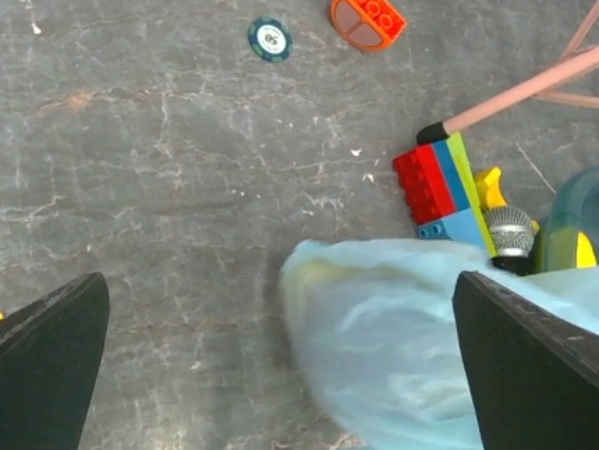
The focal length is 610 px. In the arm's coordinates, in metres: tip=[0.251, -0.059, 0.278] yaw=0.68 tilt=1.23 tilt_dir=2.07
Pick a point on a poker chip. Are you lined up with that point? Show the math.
Poker chip: pixel (268, 36)
Going straight down, the gripper lands at: (87, 354)
Error right in the image ≈ 0.122 m
Error up in the image ≈ 0.262 m
Image right, in the arm's axes = (cos(yaw), sin(yaw)) = (cos(0.68), sin(0.68)) = (0.778, 0.629)
Image up, in the arm's axes = (-sin(yaw), cos(yaw)) = (-0.629, 0.778)
Move = error right × image right + error up × image up = 0.122 × (0.778, 0.629) + 0.262 × (-0.629, 0.778) = (-0.070, 0.281) m
Goal = tip + move = (0.251, -0.059) + (-0.070, 0.281) = (0.181, 0.222) m
Length of the move = √((-0.070)² + 0.281²) = 0.290 m
Lined up (within 0.02 m)? 0.290 ≥ 0.02, so no
